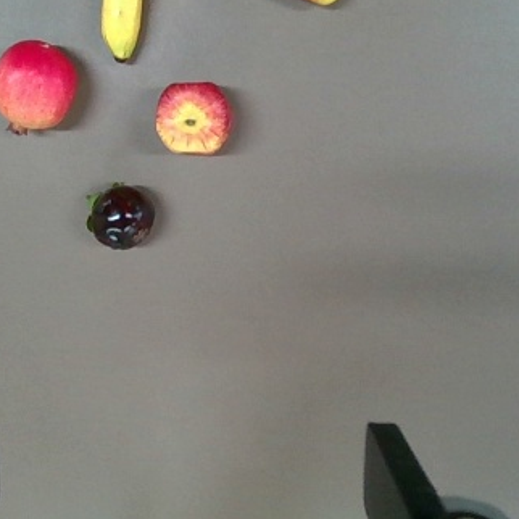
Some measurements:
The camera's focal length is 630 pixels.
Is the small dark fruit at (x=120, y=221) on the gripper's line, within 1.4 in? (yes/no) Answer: No.
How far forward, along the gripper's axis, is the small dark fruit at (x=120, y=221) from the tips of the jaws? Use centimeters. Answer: Roughly 41.6 cm.
